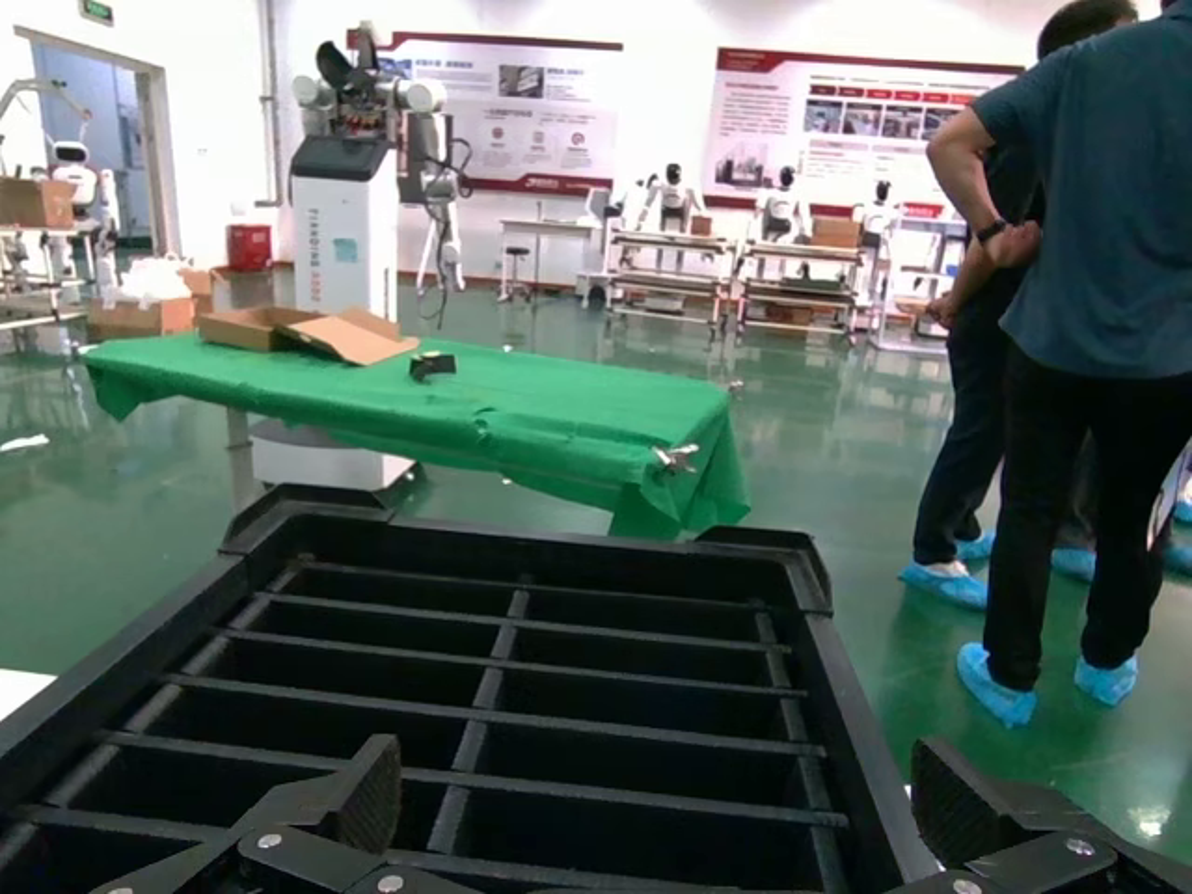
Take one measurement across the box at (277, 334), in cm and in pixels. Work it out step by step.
Physical span ≈ 45.3 cm
Opposite edges: (200, 333), (412, 338)
Apparent span = √((412 - 200)² + (338 - 333)²) = 212 px
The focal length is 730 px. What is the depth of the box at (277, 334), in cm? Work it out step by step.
Distance = focal length × physical span / apparent span = 730 × 45.3 / 212 = 156.0 cm
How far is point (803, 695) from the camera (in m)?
0.349
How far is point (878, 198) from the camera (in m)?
6.014
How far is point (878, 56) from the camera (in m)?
5.908
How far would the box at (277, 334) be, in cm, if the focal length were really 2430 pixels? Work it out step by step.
Distance = focal length × physical span / apparent span = 2430 × 45.3 / 212 = 519.2 cm
